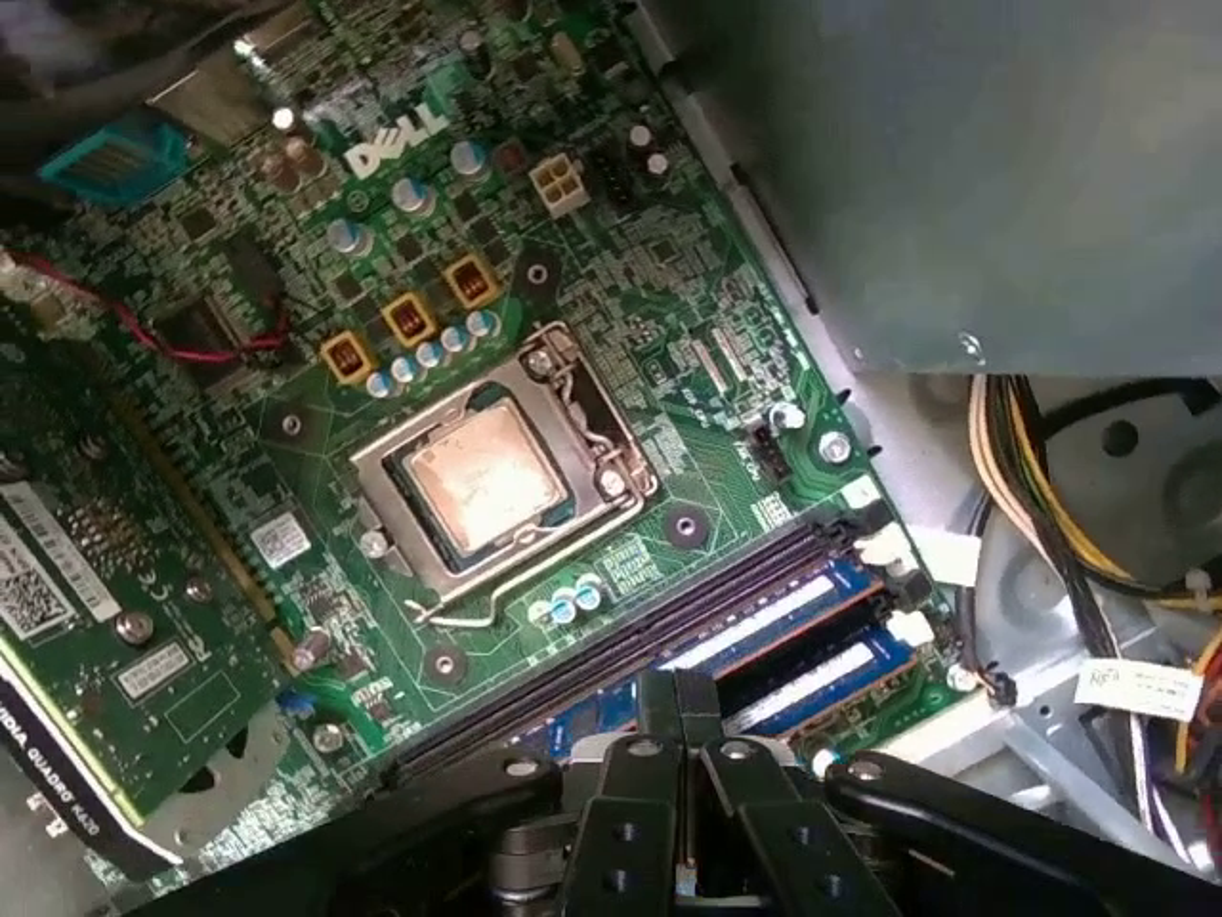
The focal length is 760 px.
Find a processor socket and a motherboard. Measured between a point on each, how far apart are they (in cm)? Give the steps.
Processor socket: at (510, 472), depth: about 19.2 cm
Motherboard: at (426, 421), depth: about 19.2 cm
Gap in the image plane: about 2.5 cm
Depth gap = 19.2 - 19.2 = 0.0 cm
Total distance = sqrt(gap in the image plane^2 + depth gap^2) = sqrt(2.5^2 + 0.0^2) = 2.5 cm
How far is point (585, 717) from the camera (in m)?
0.18
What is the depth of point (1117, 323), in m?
0.09
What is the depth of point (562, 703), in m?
0.20
